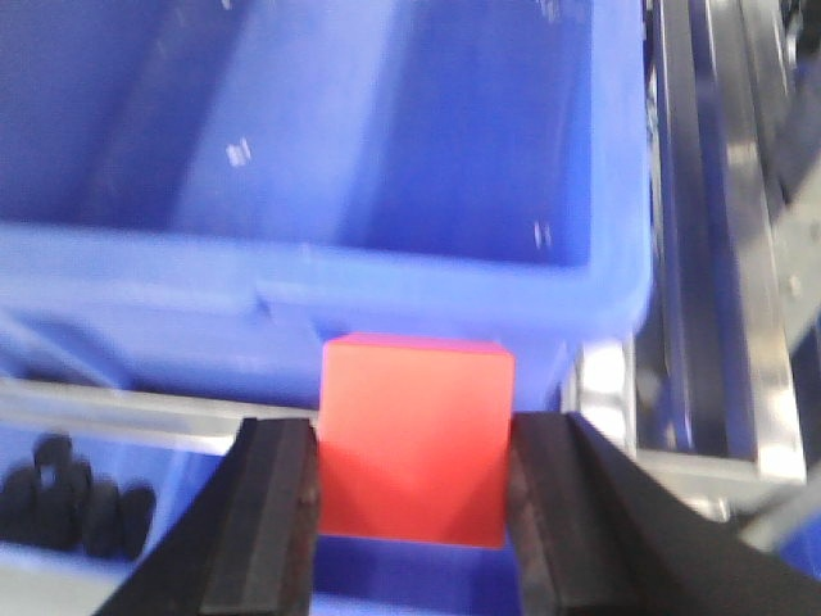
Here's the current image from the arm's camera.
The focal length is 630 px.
(1) Can the hand, opened 2 cm, get around the red block? Answer yes or no.
Solution: no
(2) Please tell me the depth of the red block as seen from the camera.
Solution: roughly 10.9 cm
